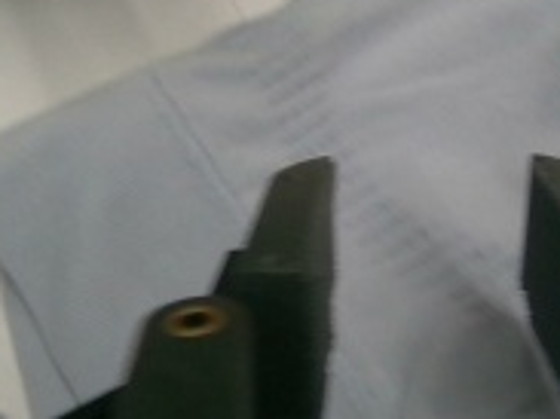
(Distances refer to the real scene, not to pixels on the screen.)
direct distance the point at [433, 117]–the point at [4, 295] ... 12.5 centimeters
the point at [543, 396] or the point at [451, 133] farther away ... The point at [451, 133]
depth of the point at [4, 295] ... 18.8 centimeters
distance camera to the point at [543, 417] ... 13.0 centimeters
